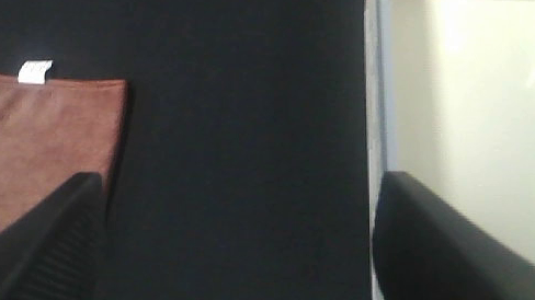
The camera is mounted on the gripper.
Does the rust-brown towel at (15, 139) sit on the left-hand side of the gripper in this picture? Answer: Yes
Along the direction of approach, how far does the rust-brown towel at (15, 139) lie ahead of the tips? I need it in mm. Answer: 363
